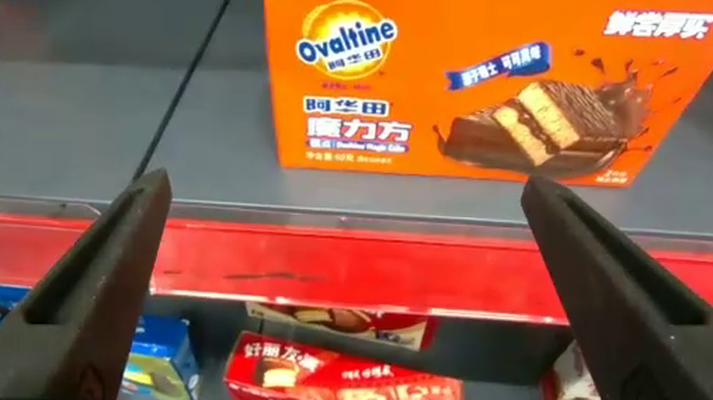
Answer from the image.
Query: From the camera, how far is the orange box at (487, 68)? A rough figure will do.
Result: 19 centimetres
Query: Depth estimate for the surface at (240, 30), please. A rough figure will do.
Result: 34 centimetres
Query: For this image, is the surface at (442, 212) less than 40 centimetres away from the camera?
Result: yes
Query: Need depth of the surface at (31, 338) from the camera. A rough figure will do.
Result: 7 centimetres
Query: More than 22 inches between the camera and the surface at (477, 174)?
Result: no
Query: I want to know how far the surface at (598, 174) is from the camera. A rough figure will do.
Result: 23 centimetres
